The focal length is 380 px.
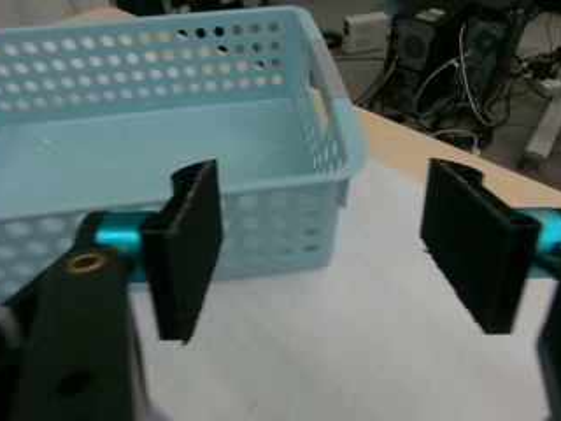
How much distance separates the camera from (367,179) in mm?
283

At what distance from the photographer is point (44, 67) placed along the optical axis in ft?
1.085

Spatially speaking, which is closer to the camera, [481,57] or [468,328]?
[468,328]

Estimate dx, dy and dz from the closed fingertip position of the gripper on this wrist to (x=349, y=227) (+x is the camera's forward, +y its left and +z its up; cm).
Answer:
(14.2, -3.4, -0.5)

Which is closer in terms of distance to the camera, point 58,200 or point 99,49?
point 58,200

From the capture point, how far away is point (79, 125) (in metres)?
0.355

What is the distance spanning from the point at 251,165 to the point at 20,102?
224mm

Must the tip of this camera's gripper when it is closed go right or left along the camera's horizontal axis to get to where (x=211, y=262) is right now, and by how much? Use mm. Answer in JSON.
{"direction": "left", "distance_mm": 29}

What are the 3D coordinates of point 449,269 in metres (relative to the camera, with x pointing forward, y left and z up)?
(0.095, -0.043, -0.015)

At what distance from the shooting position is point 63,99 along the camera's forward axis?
0.349 meters

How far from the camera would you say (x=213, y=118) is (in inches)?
13.81

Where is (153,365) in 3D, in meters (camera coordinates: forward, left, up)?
(0.198, 0.065, -0.080)

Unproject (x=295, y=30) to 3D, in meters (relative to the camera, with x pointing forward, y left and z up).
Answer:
(0.318, -0.013, 0.151)

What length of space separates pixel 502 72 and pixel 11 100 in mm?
1641

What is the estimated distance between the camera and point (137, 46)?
326 millimetres

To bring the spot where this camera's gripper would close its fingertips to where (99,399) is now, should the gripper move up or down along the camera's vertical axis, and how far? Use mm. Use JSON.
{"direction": "down", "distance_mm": 17}

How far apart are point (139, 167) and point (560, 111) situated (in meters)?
1.547

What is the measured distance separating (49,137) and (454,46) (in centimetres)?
141.7

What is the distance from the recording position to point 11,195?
0.294 m

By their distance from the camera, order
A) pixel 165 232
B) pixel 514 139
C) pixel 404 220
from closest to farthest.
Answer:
pixel 165 232
pixel 404 220
pixel 514 139

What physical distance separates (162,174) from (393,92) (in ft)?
4.373

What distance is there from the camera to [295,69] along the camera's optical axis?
0.333m

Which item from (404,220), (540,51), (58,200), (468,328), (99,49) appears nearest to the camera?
(468,328)

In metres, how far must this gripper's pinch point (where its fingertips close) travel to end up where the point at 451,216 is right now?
0.036

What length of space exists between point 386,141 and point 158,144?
0.654 feet

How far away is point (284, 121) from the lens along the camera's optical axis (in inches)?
13.37

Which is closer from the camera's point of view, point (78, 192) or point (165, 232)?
point (165, 232)
